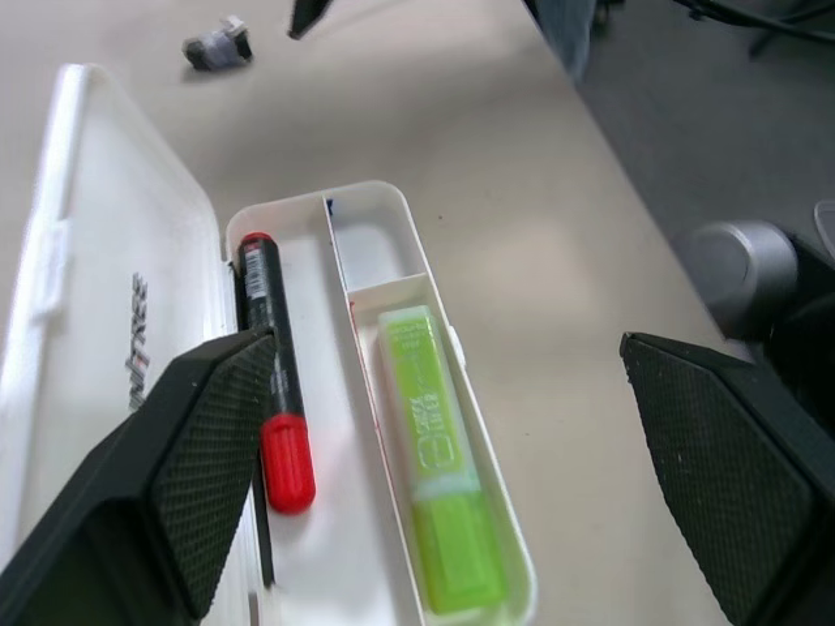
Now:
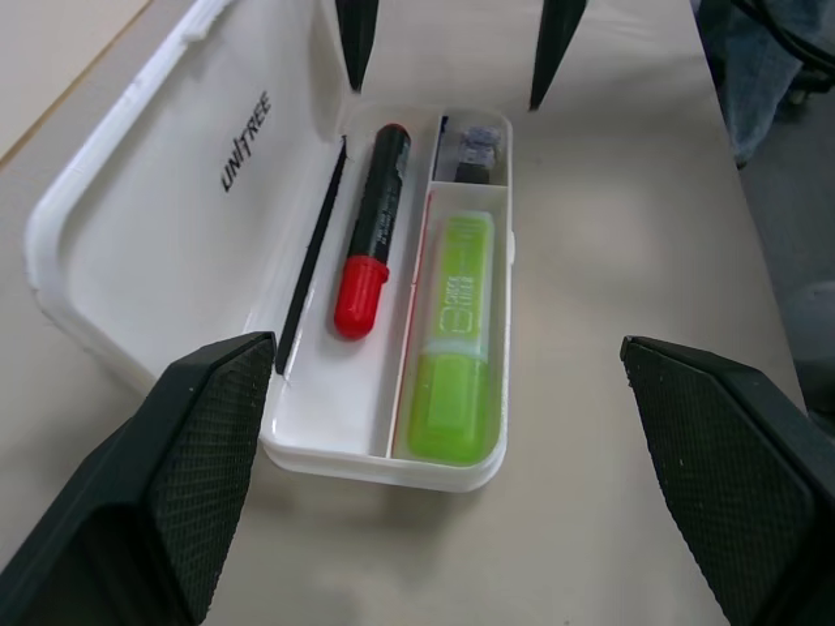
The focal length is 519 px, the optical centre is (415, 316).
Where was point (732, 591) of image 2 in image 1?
on the gripper
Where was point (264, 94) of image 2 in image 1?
[135, 279]
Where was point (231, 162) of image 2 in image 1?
[133, 391]
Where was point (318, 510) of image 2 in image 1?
out of view
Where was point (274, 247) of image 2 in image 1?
hidden
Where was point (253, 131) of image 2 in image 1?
[141, 331]
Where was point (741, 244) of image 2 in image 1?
[654, 248]
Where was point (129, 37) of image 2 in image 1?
out of view
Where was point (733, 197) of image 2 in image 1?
[630, 199]
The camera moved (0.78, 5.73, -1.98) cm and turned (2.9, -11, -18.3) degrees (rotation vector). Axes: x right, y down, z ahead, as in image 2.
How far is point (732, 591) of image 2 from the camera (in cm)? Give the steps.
In image 1: it moves with the camera, so can't triangulate
Estimated depth ≈ 6.8 cm
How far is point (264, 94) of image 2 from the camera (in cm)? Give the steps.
In image 1: (135, 279)
Lens distortion: small
Corrected for the turn = (135, 279) rotated by (-2.9, 11, 18.3) degrees = (272, 243)
Parallax in y = 243 - 94 = 149 px
Pixels from centre = 243 - 316 = -73 px
Depth = (focal length · move down - pixels from centre · move ahead) / parallax = (519 · 5.73 - (-73) · (-1.98)) / 149 = (2973.87 - 144.54) / 149 = 2829.33 / 149 = 19.0 cm
